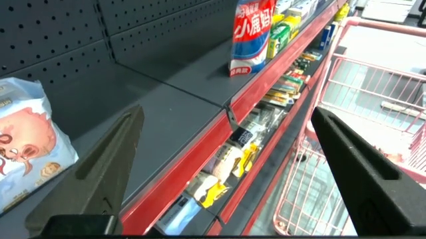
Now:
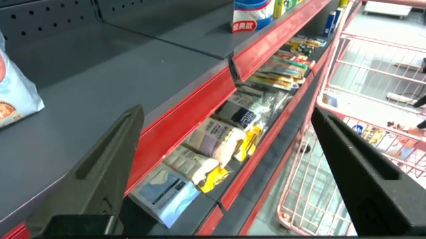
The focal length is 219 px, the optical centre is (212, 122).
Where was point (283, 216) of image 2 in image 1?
[279, 224]
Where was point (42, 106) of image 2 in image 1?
[77, 158]
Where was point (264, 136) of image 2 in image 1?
[261, 152]
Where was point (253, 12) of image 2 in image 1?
[247, 60]
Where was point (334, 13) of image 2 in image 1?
[329, 28]
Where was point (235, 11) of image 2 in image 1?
[232, 60]
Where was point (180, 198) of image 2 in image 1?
[183, 213]
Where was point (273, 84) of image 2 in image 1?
[269, 100]
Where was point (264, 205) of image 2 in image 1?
[261, 213]
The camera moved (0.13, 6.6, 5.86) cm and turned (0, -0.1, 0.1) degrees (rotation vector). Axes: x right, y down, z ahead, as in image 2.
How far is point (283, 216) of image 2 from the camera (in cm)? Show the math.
Match in image 1: (279, 224)
Lens distortion: small
With the camera's turn undone = (279, 224) rotated by (0, 0.1, -0.1) degrees = (280, 224)
Disparity in y = 224 - 216 = 8 px, too small to triangulate
Estimated depth ≈ 97.5 cm
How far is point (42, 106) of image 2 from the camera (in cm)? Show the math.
Match in image 1: (77, 158)
Lens distortion: small
With the camera's turn undone = (77, 158) rotated by (0, 0.1, -0.1) degrees = (78, 158)
Disparity in y = 158 - 106 = 52 px
Pixels from centre = 158 - 122 = 36 px
Depth = (focal length × move down - pixels from centre × move ahead) / disparity = (219 × 6.6 - 36 × 5.86) / 52 = (1445.4 - 210.96) / 52 = 1234.44 / 52 = 23.7 cm
